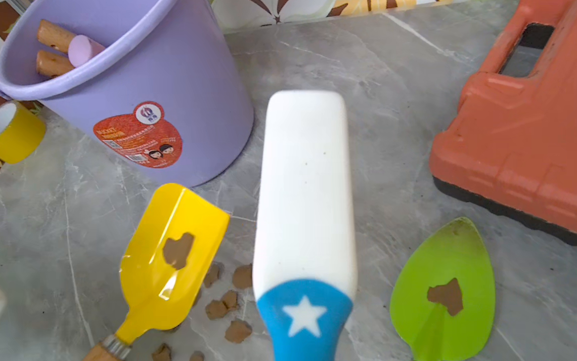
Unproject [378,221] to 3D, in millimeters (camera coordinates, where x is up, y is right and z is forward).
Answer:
(-36, 84, 313)

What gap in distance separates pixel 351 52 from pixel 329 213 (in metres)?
0.373

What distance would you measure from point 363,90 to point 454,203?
169 millimetres

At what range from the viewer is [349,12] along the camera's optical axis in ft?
1.719

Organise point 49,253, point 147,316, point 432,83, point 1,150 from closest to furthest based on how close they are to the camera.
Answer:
point 147,316, point 432,83, point 49,253, point 1,150

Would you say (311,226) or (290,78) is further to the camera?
(290,78)

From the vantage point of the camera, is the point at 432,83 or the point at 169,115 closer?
the point at 169,115

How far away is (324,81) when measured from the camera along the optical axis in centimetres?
43.8

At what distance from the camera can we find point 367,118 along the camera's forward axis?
15.06 inches

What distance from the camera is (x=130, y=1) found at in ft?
1.347

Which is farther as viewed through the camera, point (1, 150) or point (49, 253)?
point (1, 150)

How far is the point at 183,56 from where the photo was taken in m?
0.308

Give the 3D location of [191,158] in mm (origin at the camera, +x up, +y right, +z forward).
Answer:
(20, -103, 373)

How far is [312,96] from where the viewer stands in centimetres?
14.9

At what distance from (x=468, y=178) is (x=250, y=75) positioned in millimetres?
331

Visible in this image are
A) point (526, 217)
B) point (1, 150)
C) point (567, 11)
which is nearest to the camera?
point (526, 217)

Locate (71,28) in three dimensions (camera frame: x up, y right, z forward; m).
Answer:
(0.151, -0.235, 0.393)

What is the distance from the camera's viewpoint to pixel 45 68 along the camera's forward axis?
352mm

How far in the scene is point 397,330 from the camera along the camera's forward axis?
0.831 feet

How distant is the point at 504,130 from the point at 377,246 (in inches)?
5.08

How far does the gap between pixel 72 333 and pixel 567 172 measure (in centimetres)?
47.5

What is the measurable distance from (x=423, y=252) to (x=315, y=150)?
181mm

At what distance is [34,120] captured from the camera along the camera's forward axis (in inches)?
23.87
